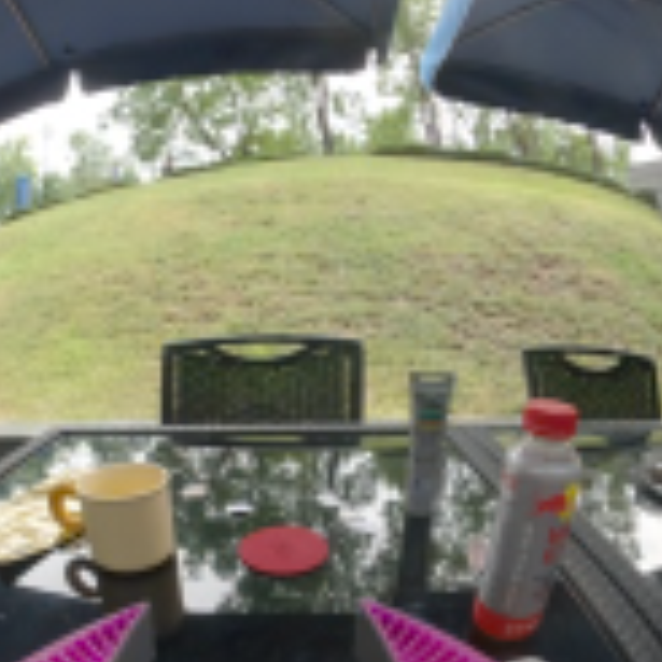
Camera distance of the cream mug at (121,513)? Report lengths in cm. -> approximately 35.3 centimetres
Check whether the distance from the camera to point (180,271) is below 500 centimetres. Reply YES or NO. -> YES
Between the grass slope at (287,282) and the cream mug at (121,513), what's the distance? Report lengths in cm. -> approximately 341.6 centimetres
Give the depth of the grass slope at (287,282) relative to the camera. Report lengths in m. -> approximately 3.722 metres
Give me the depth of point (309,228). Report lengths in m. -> approximately 4.209 metres
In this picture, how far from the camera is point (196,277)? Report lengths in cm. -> approximately 379.8 centimetres
